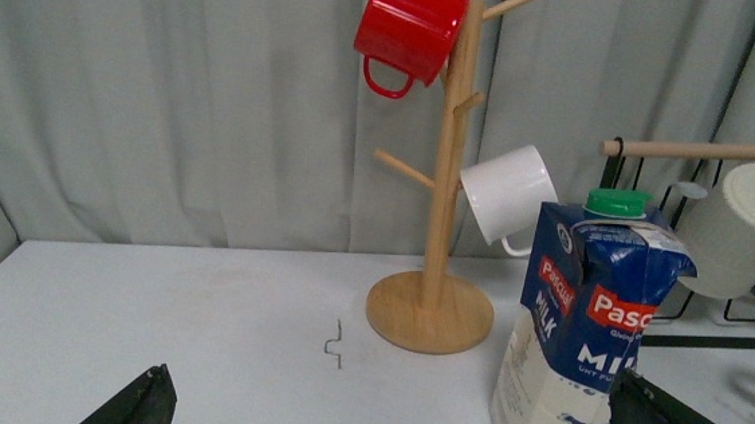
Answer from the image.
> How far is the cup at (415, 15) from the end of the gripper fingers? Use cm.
33.0 centimetres
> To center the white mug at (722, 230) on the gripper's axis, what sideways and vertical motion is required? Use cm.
30.4 centimetres to the right and 12.4 centimetres down
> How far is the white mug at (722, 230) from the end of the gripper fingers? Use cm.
44.6 centimetres
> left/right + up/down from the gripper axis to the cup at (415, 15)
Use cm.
4.9 centimetres to the right and 3.1 centimetres up
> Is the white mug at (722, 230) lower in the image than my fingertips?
no
